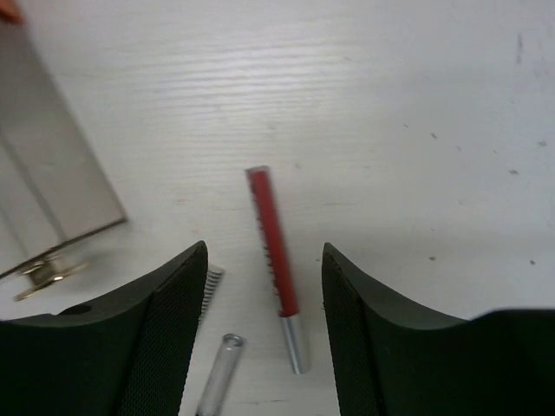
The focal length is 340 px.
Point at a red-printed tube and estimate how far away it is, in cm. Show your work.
Location: (258, 175)
Opposite edges: (257, 167), (303, 372)
Apparent span = √((303 - 257)² + (372 - 167)²) = 210 px
Actual span ≈ 13.8 cm
Distance from the camera = focal length × actual span / apparent span = 340 × 13.8 / 210 = 22.3 cm
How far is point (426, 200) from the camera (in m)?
0.204
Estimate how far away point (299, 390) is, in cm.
22.7
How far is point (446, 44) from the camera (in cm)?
19.1
